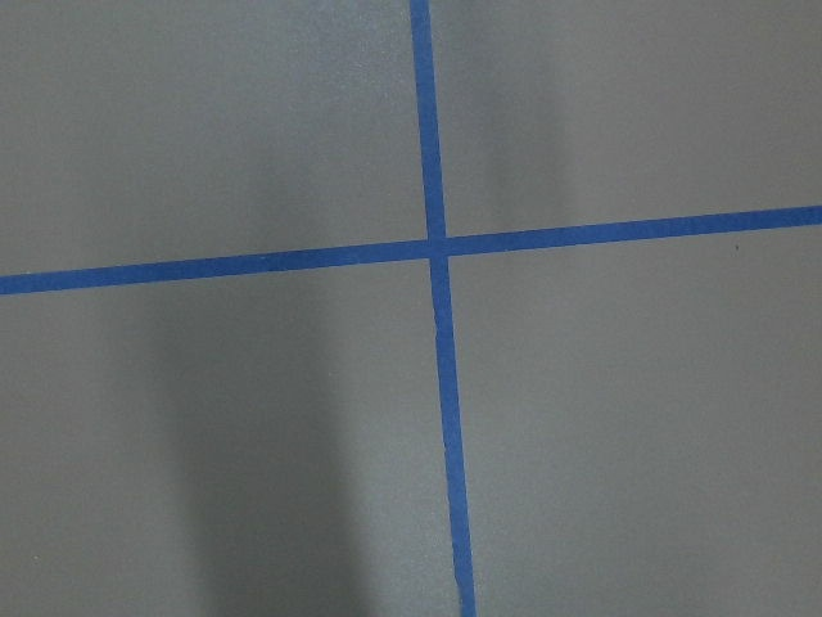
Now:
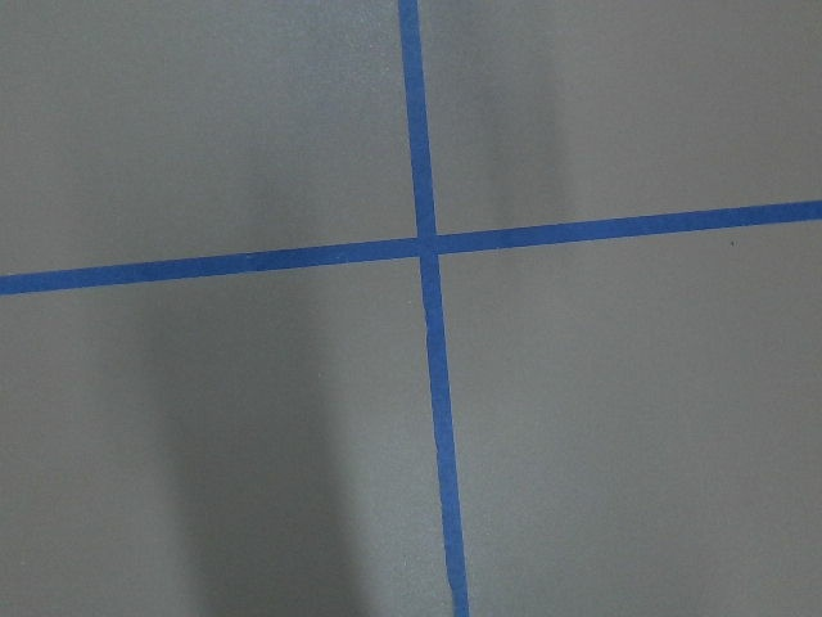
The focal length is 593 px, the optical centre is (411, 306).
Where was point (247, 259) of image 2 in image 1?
[259, 259]
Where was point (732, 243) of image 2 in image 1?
[736, 247]
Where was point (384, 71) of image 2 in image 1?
[396, 76]
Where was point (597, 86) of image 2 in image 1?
[605, 93]
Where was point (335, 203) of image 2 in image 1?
[347, 206]
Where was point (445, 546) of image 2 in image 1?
[452, 545]
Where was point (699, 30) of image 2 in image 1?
[704, 38]
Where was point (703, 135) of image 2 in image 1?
[708, 141]
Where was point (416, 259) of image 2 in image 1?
[426, 260]
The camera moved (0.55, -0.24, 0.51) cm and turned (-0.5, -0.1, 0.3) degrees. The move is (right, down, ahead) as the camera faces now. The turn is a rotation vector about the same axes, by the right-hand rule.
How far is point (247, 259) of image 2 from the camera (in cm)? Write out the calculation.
In image 1: (259, 259)
Lens distortion: small
Without the rotation = (259, 259) rotated by (0.5, 0.1, -0.3) degrees = (260, 255)
Parallax in x = 260 − 247 = 13 px
Pixels from centre = 260 − 411 = -151 px
Depth = (focal length × move right − pixels from centre × move ahead) / parallax = (593 × 0.55 − (-151) × 0.51) / 13 = (326.15 − (-77.01)) / 13 = 403.16 / 13 = 31.0 cm
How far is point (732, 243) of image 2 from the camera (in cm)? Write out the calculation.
In image 1: (736, 247)
Lens distortion: small
Without the rotation = (736, 247) rotated by (0.5, 0.1, -0.3) degrees = (737, 240)
Parallax in x = 737 − 732 = 5 px, too small to triangulate
Depth by eye ≈ 31.0 cm
